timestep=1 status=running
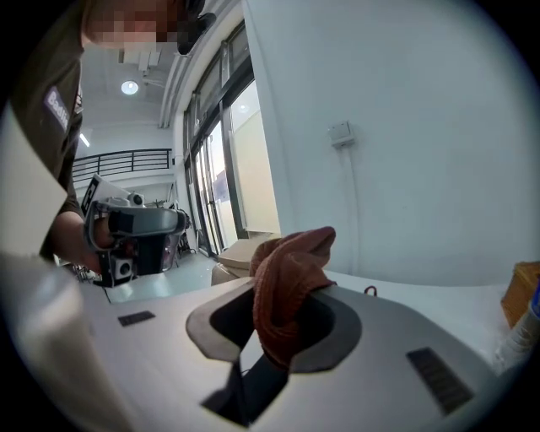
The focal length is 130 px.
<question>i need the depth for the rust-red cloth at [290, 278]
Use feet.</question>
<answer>0.3 ft</answer>
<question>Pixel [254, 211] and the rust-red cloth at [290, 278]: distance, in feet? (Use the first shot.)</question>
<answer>4.0 ft</answer>
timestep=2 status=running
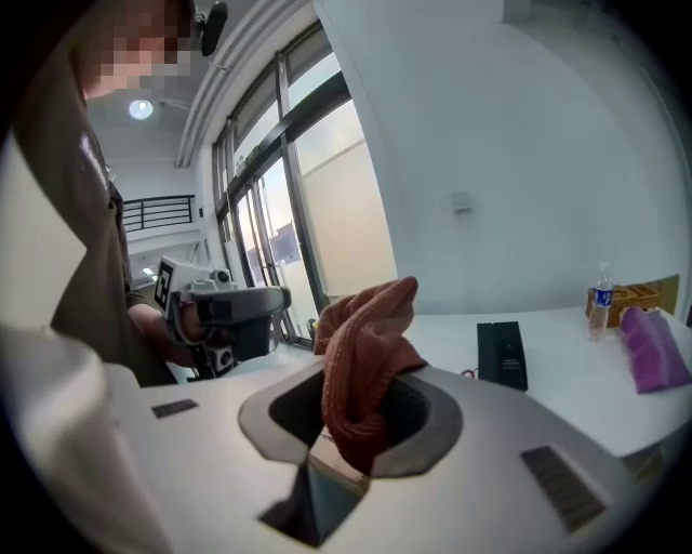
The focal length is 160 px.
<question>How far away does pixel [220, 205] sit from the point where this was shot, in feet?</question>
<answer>7.9 ft</answer>
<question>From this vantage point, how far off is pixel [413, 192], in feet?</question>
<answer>2.3 ft</answer>
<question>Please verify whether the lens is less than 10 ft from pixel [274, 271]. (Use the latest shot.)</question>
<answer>Yep</answer>
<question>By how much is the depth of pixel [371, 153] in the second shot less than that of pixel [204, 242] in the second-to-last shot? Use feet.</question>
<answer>6.1 ft</answer>
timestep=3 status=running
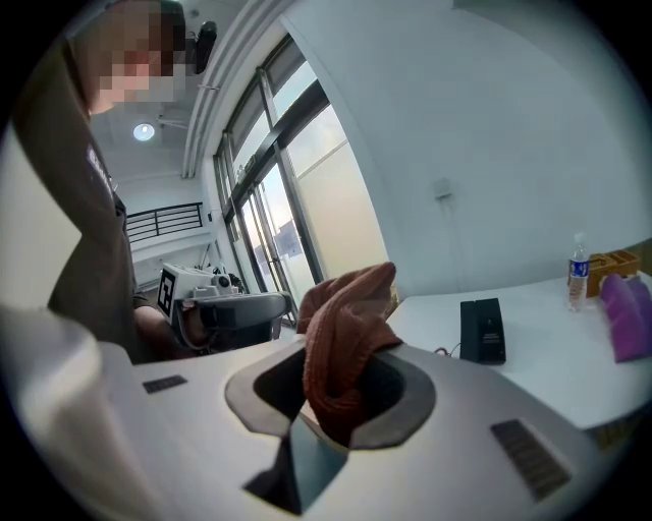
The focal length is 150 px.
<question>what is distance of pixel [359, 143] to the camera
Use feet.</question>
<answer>2.5 ft</answer>
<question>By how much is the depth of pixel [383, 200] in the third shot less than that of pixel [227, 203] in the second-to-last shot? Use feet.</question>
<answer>4.8 ft</answer>
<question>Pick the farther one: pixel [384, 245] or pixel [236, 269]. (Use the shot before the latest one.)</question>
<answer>Pixel [236, 269]</answer>
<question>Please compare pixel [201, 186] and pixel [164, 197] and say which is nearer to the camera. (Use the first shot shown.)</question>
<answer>Pixel [201, 186]</answer>
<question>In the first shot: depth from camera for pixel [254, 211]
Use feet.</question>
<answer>4.2 ft</answer>
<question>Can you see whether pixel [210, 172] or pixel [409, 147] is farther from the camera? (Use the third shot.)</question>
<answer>Pixel [210, 172]</answer>
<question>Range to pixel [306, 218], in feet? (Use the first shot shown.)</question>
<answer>1.8 ft</answer>
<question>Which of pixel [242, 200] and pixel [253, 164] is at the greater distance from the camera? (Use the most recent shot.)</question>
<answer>Pixel [242, 200]</answer>
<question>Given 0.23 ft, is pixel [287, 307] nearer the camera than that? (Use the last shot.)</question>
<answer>Nope</answer>
